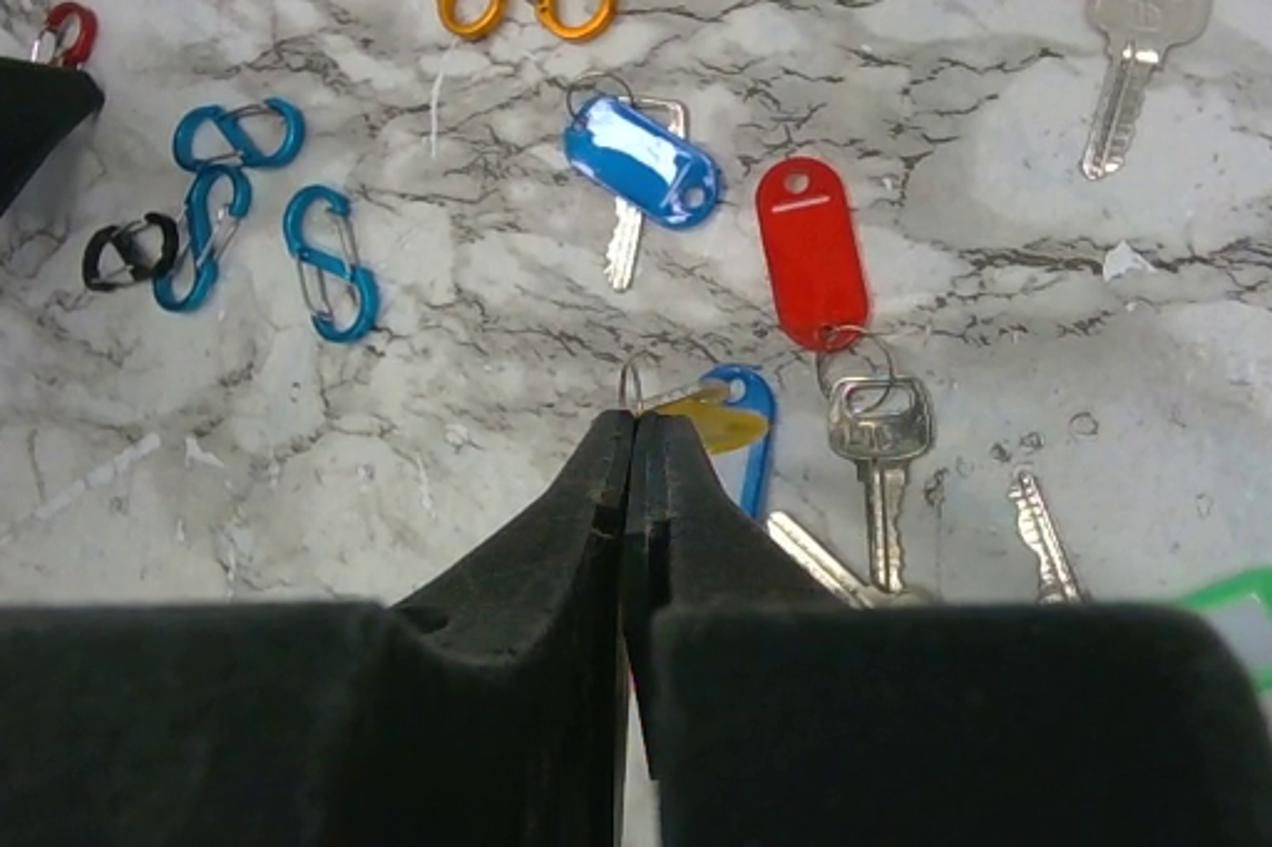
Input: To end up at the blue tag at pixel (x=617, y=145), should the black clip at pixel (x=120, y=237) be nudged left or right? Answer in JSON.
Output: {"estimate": "right"}
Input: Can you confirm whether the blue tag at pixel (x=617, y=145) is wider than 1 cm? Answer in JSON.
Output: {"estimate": true}
